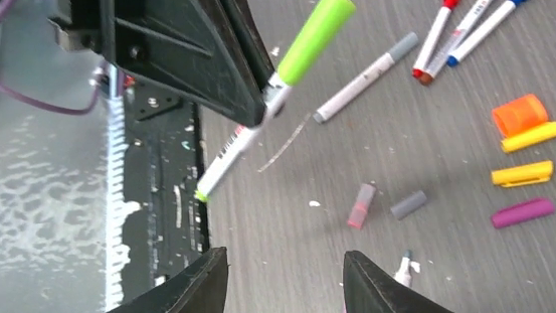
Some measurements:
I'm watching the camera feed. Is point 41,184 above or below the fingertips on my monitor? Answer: In the picture, point 41,184 is above the fingertips.
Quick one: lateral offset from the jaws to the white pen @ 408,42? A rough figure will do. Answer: Just about 11 centimetres to the right.
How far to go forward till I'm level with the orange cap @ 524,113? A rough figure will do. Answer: About 18 centimetres.
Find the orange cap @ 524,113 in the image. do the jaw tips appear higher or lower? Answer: In the image, the jaw tips appear lower than the orange cap @ 524,113.
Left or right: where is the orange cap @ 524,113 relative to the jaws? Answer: I'm going with right.
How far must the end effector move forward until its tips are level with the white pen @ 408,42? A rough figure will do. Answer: Approximately 28 centimetres.
